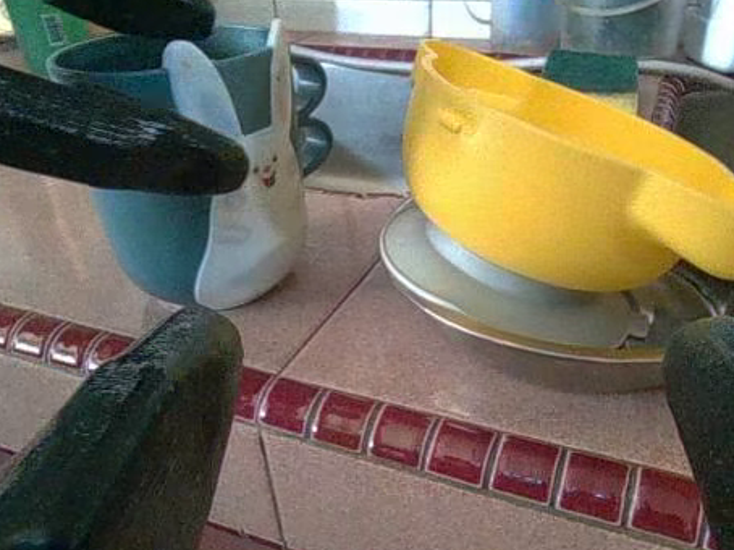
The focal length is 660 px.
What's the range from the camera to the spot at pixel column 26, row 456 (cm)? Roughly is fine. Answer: Relative to the camera, the spot at pixel column 26, row 456 sits at a depth of 6 cm.
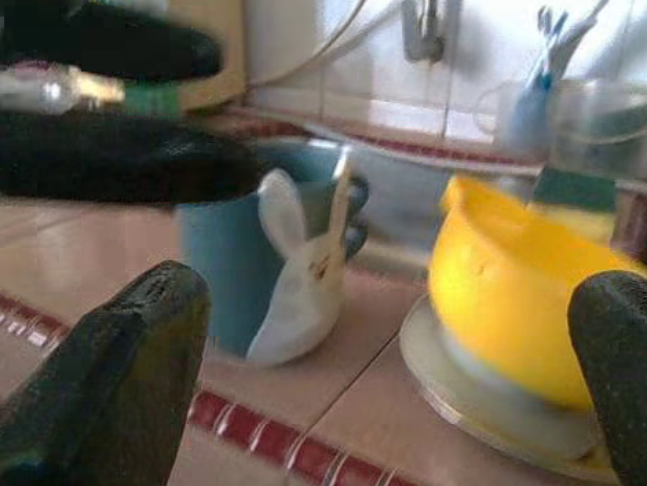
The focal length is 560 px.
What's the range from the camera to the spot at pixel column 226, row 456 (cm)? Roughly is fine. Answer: Relative to the camera, the spot at pixel column 226, row 456 sits at a depth of 25 cm.
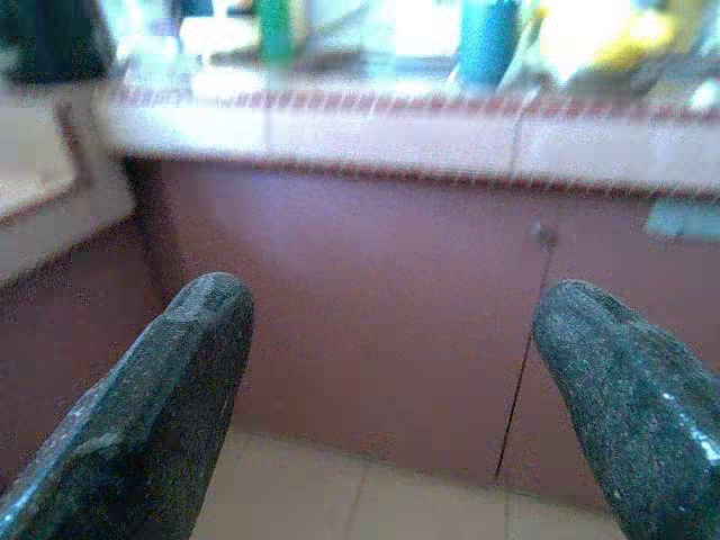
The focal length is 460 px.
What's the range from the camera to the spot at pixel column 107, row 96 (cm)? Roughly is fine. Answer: Relative to the camera, the spot at pixel column 107, row 96 sits at a depth of 61 cm.
